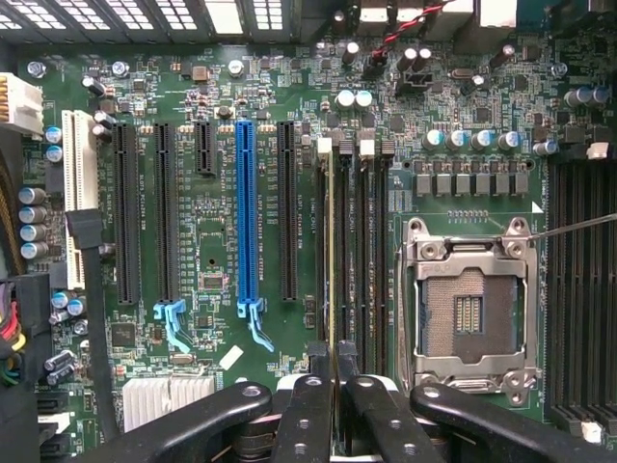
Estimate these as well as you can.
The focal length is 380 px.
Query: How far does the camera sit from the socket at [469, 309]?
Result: 20.4 cm.
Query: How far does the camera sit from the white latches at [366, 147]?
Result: 18.1 cm.
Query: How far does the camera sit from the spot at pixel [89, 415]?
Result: 20.1 cm.
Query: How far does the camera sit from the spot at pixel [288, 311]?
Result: 20.3 cm.
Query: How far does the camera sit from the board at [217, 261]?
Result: 20.0 cm.
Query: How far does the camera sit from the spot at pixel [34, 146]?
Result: 19.4 cm.
